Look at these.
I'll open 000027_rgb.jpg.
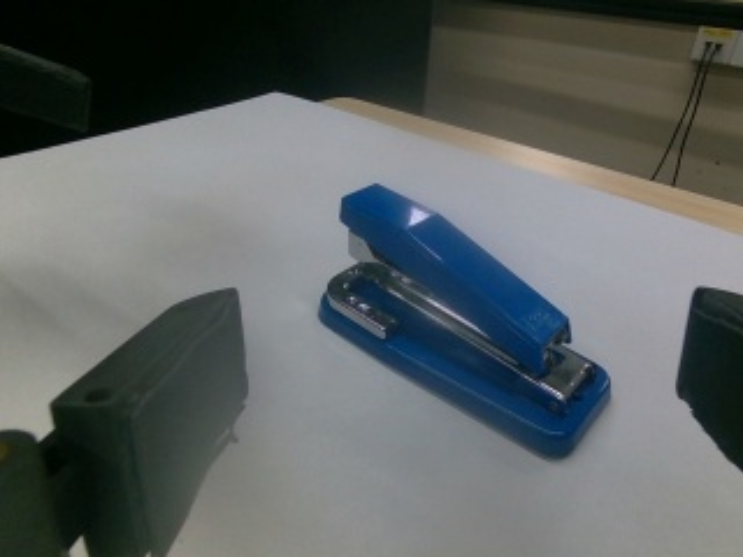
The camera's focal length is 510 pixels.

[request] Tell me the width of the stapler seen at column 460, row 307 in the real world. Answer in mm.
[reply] 59 millimetres
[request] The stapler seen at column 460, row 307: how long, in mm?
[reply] 131 millimetres
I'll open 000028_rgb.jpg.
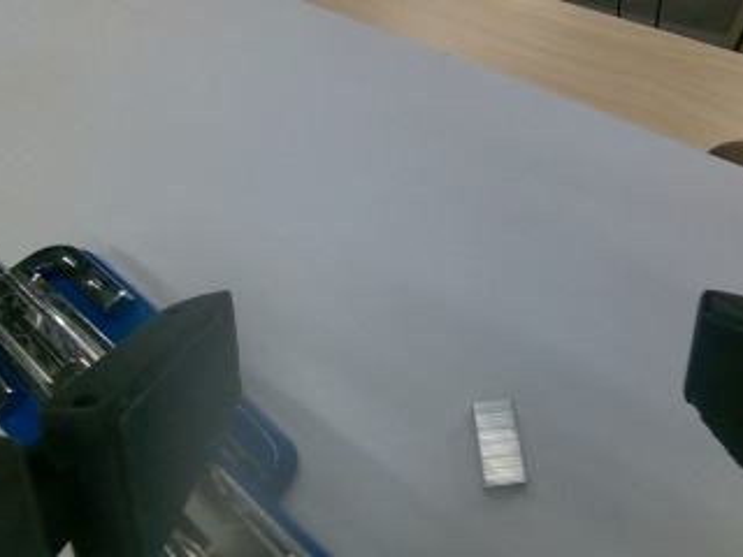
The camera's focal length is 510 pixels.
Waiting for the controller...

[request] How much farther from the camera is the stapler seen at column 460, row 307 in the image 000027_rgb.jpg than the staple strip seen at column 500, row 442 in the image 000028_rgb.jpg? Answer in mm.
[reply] 54 millimetres
